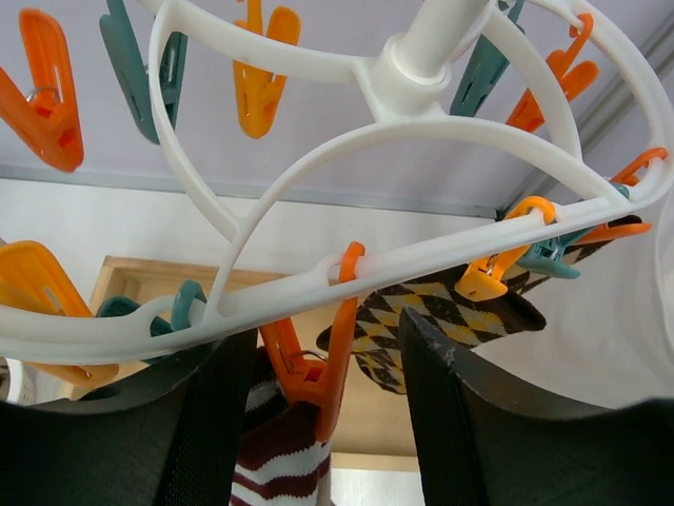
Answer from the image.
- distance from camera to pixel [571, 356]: 35 centimetres.
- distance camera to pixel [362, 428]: 54 centimetres.
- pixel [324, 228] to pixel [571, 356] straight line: 41 centimetres.
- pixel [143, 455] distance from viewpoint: 6 centimetres.
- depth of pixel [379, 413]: 55 centimetres.
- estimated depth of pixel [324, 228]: 67 centimetres.
